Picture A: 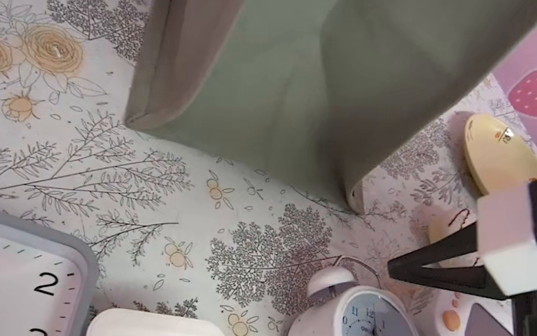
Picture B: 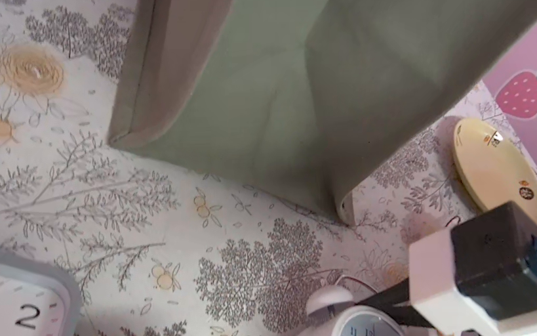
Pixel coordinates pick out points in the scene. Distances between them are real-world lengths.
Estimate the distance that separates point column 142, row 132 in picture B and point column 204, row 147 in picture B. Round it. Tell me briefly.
~4 cm
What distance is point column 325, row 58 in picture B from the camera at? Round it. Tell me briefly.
Estimated at 31 cm.
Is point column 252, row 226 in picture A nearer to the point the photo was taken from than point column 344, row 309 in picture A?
No.
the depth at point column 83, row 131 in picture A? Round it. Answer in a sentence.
That's 30 cm.
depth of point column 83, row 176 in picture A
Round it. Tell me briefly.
About 29 cm from the camera.
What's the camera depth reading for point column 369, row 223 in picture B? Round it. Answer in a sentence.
That's 40 cm.
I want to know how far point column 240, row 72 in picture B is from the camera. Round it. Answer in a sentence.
The camera is 30 cm from point column 240, row 72 in picture B.
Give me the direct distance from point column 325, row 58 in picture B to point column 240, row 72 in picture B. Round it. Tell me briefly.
Close to 6 cm.
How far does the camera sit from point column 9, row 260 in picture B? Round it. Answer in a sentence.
It's about 23 cm away.
